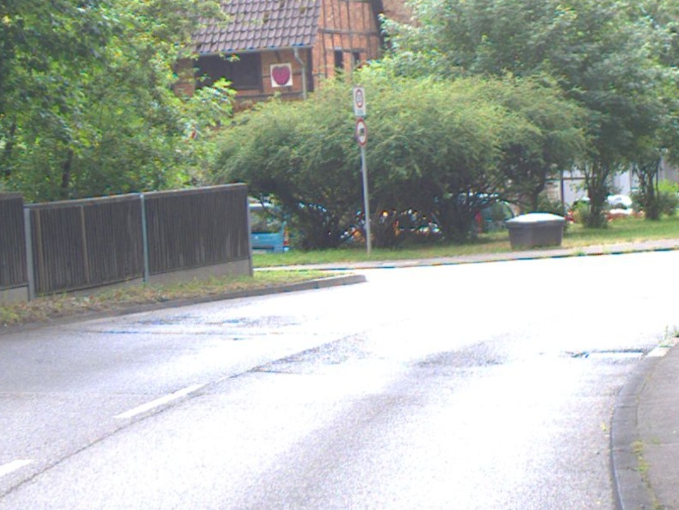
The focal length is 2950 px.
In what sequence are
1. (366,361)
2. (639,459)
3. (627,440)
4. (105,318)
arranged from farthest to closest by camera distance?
(105,318), (366,361), (627,440), (639,459)

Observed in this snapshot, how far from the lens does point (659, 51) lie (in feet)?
225

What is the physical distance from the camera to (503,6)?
68955 mm

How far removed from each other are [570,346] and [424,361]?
2384mm

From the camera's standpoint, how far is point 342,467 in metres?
16.3

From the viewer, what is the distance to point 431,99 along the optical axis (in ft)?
203

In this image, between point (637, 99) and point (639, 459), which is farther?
point (637, 99)

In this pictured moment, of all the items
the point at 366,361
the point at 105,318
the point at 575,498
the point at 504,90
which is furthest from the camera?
the point at 504,90

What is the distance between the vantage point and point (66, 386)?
22.5 metres

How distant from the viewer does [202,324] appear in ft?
102

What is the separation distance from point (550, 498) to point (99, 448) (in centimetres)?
348

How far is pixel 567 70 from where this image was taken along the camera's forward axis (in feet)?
223

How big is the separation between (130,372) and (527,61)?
46.1 meters

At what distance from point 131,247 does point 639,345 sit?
319 inches

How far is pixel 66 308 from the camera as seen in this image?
30.7 m

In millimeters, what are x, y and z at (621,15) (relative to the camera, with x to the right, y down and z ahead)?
(6642, -5617, 69929)

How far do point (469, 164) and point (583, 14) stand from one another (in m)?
9.09

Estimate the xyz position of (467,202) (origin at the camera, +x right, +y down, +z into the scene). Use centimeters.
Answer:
(286, -117, 6617)

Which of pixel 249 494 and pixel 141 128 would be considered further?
pixel 141 128

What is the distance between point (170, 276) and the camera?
3520cm

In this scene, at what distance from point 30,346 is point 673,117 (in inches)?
1732

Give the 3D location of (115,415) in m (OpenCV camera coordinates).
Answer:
(-1.53, 1.09, 20.09)
